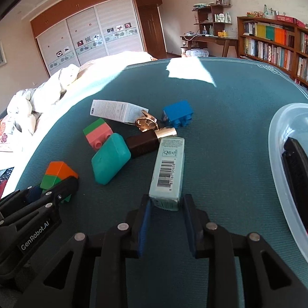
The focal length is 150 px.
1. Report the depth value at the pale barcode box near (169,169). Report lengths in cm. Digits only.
12.1
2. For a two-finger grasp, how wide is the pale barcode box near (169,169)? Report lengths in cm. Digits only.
2.5
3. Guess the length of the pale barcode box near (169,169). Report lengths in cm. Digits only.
6.8
